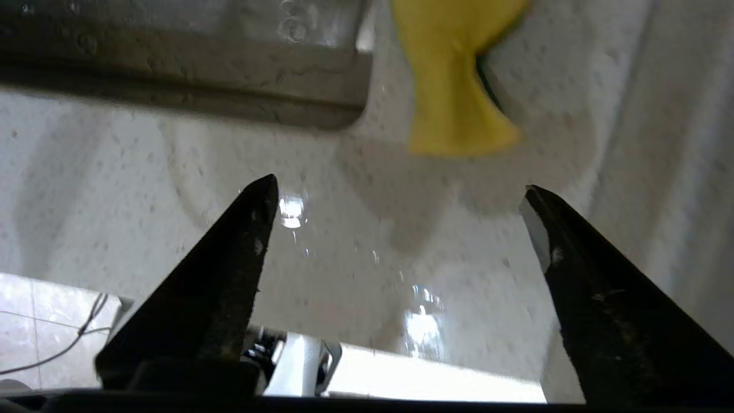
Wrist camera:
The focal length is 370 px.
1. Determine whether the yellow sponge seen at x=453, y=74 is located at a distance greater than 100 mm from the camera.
Yep
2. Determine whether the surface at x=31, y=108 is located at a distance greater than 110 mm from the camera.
Yep
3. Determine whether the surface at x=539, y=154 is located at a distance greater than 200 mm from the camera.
Nope
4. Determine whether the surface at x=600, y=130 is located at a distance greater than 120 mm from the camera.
Yep
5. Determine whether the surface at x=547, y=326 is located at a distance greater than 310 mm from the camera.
Nope
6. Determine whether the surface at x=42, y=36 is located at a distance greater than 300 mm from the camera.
Nope
